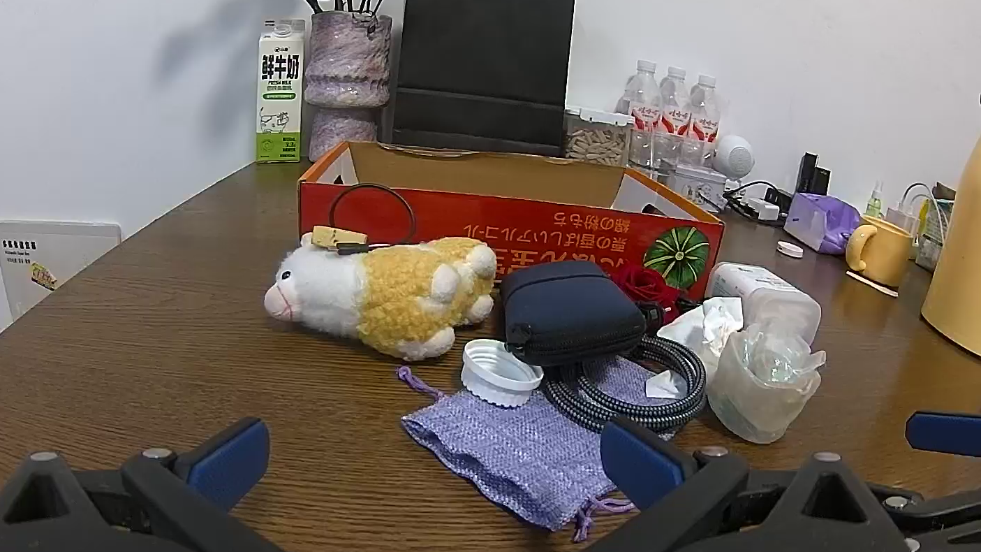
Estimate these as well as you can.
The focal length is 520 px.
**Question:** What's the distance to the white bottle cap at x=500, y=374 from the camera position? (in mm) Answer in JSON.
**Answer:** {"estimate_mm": 245}

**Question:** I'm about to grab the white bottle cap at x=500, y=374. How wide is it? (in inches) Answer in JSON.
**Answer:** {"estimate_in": 1.1}

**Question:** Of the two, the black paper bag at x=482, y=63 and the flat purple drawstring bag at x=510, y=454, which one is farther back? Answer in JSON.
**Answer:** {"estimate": "black paper bag"}

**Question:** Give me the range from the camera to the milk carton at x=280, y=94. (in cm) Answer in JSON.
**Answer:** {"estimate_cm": 75.3}

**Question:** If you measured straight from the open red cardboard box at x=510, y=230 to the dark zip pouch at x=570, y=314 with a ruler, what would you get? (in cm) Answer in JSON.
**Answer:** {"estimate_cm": 12.6}

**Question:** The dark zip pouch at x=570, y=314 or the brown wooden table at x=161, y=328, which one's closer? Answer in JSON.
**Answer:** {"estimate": "dark zip pouch"}

